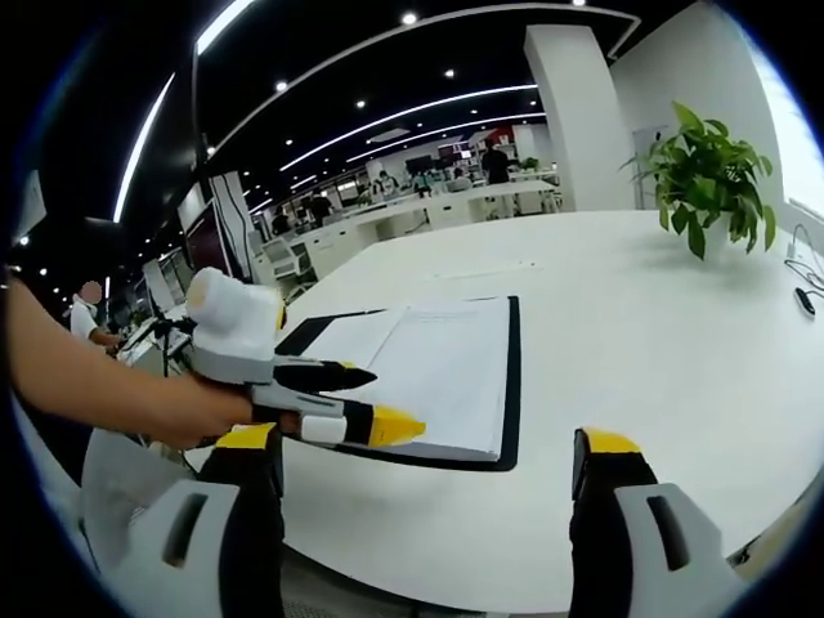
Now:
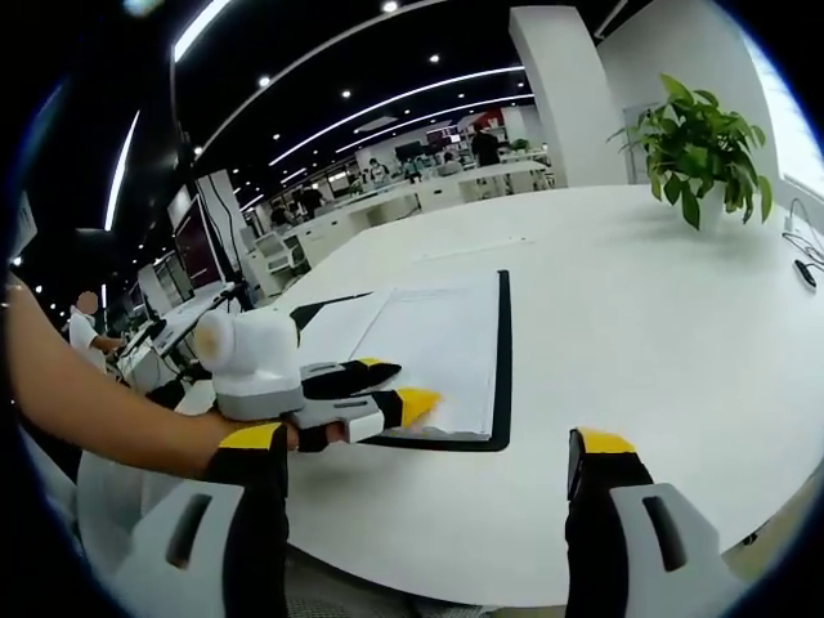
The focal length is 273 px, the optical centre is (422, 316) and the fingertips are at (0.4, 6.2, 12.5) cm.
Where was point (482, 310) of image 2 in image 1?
[492, 335]
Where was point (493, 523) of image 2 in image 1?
[500, 536]
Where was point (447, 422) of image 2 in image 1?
[457, 441]
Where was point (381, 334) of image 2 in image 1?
[394, 353]
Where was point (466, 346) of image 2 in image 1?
[477, 370]
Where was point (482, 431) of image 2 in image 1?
[491, 451]
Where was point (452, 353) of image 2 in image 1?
[463, 376]
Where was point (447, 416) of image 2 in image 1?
[458, 435]
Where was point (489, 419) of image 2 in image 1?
[498, 440]
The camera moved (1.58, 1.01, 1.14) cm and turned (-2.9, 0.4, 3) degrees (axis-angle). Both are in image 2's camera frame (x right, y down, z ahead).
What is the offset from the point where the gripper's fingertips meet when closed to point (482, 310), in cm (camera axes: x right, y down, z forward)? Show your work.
Match in image 1: (492, 335)
Lens distortion: small
With the camera's turn undone = (492, 335) rotated by (2.9, -0.4, -3) degrees = (490, 318)
Disparity in x = 490 − 482 = 8 px, too small to triangulate
Depth ≈ 35.0 cm
Right of the camera = (x − centre x) × depth / focal length = (482 − 422) × 35.0 / 273 = 7.7 cm
Down from the camera = (y − centre y) × depth / focal length = (310 − 316) × 35.0 / 273 = -0.8 cm
Offset = (right, down, depth) − fingertips = (7.7, -0.8, 35.0) − (0.4, 6.2, 12.5) = (7.3, -7.0, 22.5) cm
Between the fingers? no
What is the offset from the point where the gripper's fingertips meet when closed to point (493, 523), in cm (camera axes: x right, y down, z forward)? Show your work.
Match in image 1: (500, 536)
Lens distortion: too large to triangulate
Depth ≈ 14.2 cm
Right of the camera ≈ 4.9 cm
Down from the camera ≈ 14.2 cm
Offset = (right, down, depth) − fingertips = (4.9, 14.2, 14.2) − (0.4, 6.2, 12.5) = (4.5, 8.0, 1.7) cm
Between the fingers? no
